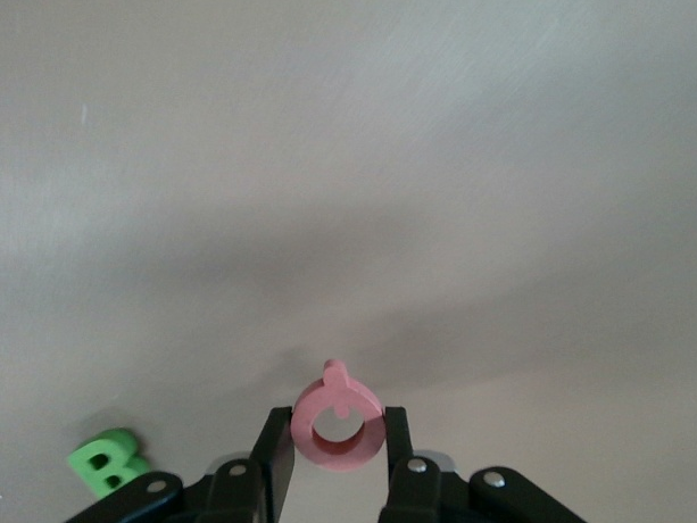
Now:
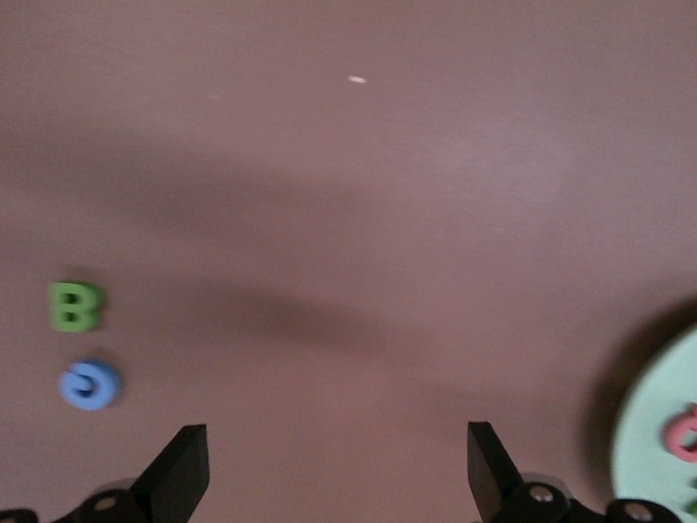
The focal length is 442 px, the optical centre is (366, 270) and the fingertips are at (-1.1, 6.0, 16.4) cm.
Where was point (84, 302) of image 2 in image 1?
[120, 456]
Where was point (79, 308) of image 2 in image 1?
[117, 466]
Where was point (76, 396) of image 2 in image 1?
out of view
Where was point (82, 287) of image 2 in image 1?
[103, 439]
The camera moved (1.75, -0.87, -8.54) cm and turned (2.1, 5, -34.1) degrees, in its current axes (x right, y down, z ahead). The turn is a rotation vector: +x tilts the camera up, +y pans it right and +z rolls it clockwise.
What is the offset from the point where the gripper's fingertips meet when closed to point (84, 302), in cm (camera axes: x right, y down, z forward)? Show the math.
In image 1: (120, 456)
Lens distortion: small
With the camera's turn undone = (120, 456) rotated by (-2.1, -5, 34.1) degrees = (-7, 291)
Shift in x = -7 - 84 = -91 px
Pixels from centre = -7 - 366 = -373 px
Depth = (focal length · move right - pixels from centre · move ahead) / shift = (442 · 1.75 - (-373) · (-8.54)) / (-91) = (773.5 - 3185.42) / (-91) = -2411.92 / (-91) = 26.5 cm
Right of the camera ≈ -17.1 cm
Down from the camera ≈ 2.0 cm
Offset = (right, down, depth) - fingertips = (-17.1, 2.0, 26.5) - (-1.1, 6.0, 16.4) = (-16.0, -4.0, 10.1) cm
Between the fingers? no
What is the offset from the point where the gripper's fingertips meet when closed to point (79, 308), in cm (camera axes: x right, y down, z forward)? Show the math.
In image 1: (117, 466)
Lens distortion: small
With the camera's turn undone = (117, 466) rotated by (-2.1, -5, 34.1) degrees = (-17, 299)
Shift in x = -17 - 79 = -96 px
Pixels from centre = -17 - 366 = -383 px
Depth = (focal length · move right - pixels from centre · move ahead) / shift = (442 · 1.75 - (-383) · (-8.54)) / (-96) = (773.5 - 3270.82) / (-96) = -2497.32 / (-96) = 26.0 cm
Right of the camera ≈ -17.1 cm
Down from the camera ≈ 2.3 cm
Offset = (right, down, depth) - fingertips = (-17.1, 2.3, 26.0) - (-1.1, 6.0, 16.4) = (-16.0, -3.7, 9.6) cm
Between the fingers? no
